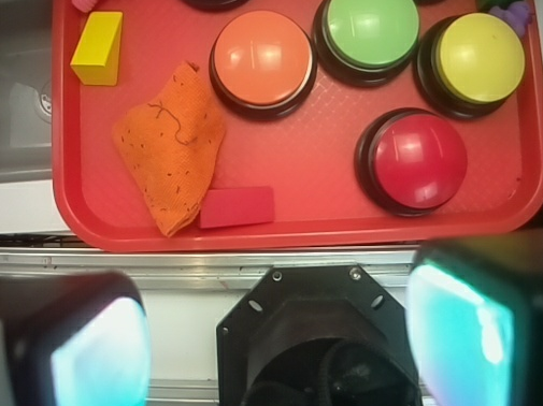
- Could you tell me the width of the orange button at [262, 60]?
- 8 centimeters
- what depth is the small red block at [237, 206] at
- 28 centimeters
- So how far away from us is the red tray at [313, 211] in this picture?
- 30 centimeters
